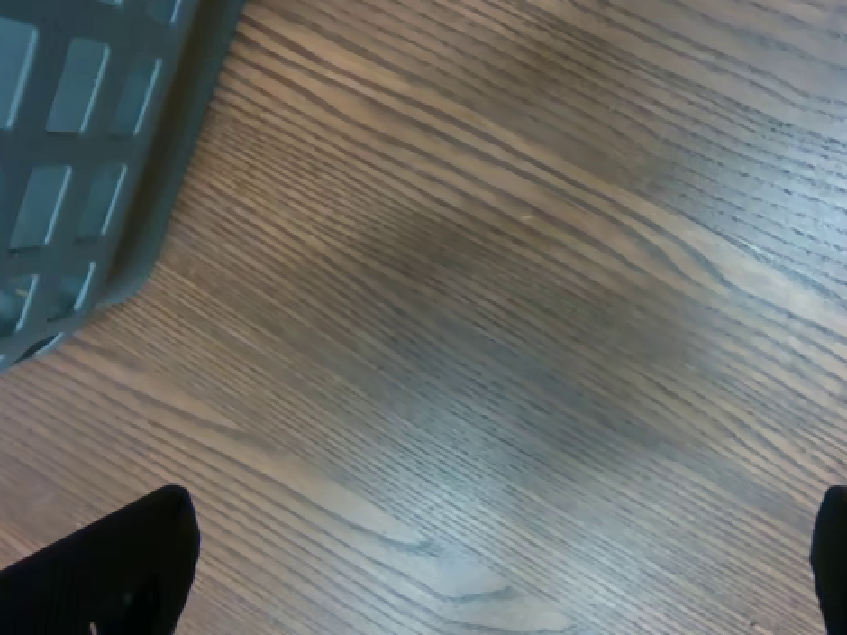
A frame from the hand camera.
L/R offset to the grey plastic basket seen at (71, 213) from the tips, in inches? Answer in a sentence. To be in line with the grey plastic basket seen at (71, 213), the fingertips should slide 5.1 inches to the left.
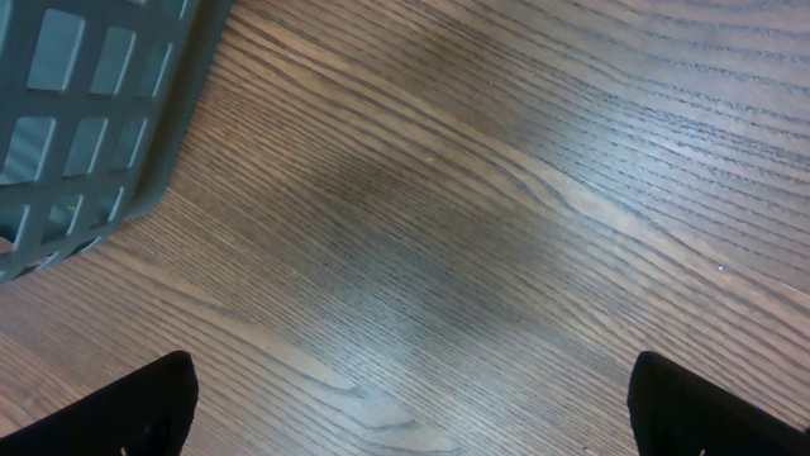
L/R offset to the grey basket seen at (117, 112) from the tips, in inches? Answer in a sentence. To be in line with the grey basket seen at (117, 112), the fingertips should slide 4.6 inches to the left.
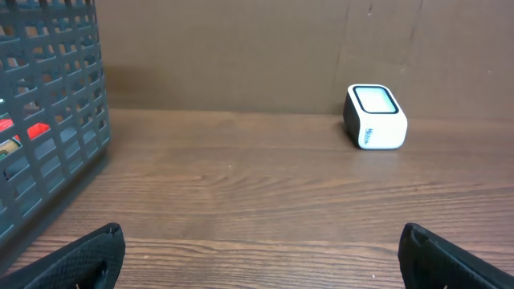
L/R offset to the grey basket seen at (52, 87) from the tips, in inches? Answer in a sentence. To be in line with the grey basket seen at (52, 87), the fingertips should slide 8.5 inches to the left.
